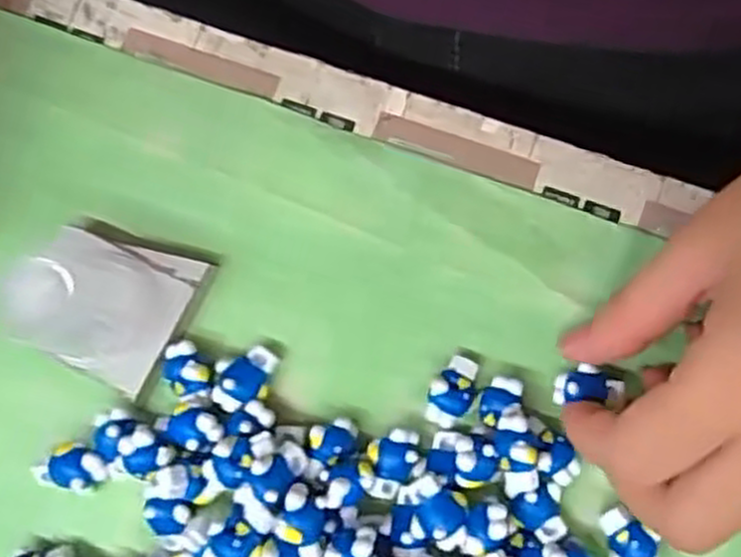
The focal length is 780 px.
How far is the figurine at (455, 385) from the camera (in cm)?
24.3
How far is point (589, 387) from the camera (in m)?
0.236
